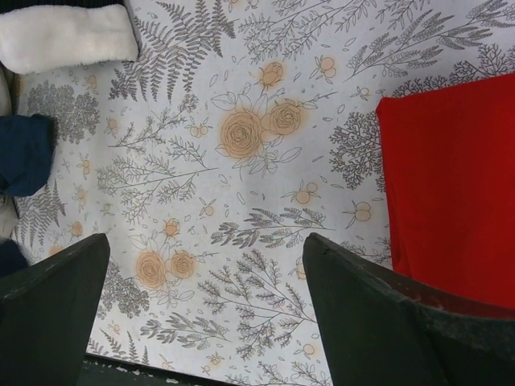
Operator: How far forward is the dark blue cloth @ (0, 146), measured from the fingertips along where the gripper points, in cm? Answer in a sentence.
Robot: The along-axis distance from the fingertips to the dark blue cloth @ (0, 146) works out to 24.8 cm.
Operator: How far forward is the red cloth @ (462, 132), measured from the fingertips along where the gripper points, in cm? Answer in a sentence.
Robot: The along-axis distance from the fingertips to the red cloth @ (462, 132) works out to 8.5 cm.
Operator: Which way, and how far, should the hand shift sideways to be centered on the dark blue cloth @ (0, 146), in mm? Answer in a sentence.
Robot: The left/right displacement of the dark blue cloth @ (0, 146) relative to the tool tip is 261 mm left.
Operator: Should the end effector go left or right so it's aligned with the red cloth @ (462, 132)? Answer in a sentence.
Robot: Measured against the claw, the red cloth @ (462, 132) lies right.
